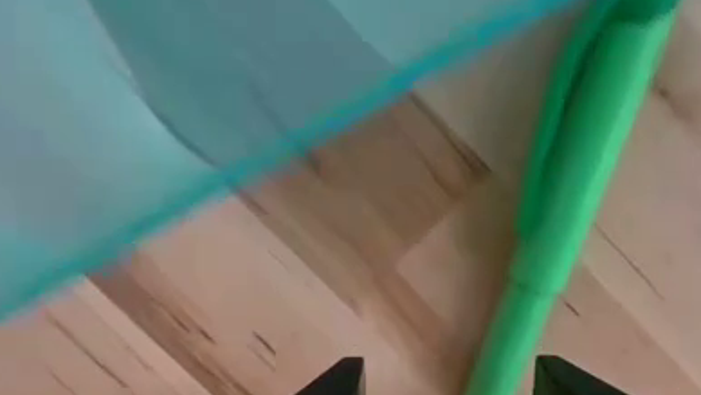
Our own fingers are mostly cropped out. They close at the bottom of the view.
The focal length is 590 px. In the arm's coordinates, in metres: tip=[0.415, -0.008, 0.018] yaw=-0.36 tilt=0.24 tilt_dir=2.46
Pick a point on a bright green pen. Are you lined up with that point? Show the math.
Bright green pen: pixel (536, 280)
Spot straight below the gripper: (475, 335)
Offset right in the image ≈ 0.012 m
Offset up in the image ≈ 0.015 m
Image right, in the arm's axes = (cos(yaw), sin(yaw)) = (cos(-0.36), sin(-0.36)) = (0.936, -0.352)
Image up, in the arm's axes = (-sin(yaw), cos(yaw)) = (0.352, 0.936)
Move = offset right * image right + offset up * image up = 0.012 * (0.936, -0.352) + 0.015 * (0.352, 0.936) = (0.017, 0.010) m
Goal = tip + move = (0.415, -0.008) + (0.017, 0.010) = (0.432, 0.002) m
Distance to move = sqrt(0.017^2 + 0.010^2) = 0.01972 m
Lined up (within 0.02 m)? 0.01972 < 0.02, so yes
